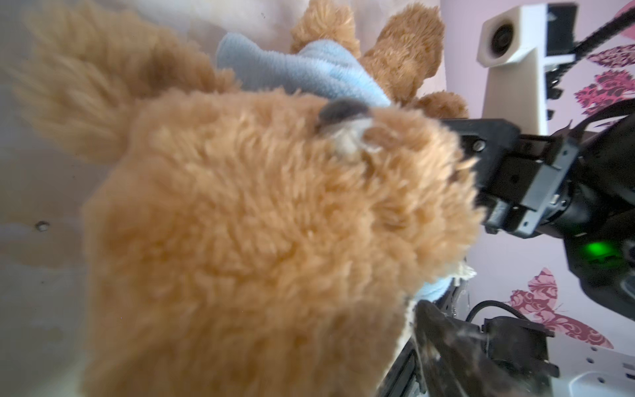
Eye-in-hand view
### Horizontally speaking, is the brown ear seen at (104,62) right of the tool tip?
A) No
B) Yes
A

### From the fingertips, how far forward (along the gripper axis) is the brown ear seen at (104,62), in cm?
0.6 centimetres.

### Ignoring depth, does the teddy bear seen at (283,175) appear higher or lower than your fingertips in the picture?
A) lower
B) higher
B

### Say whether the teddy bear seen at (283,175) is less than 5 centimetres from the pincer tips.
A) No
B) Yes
A

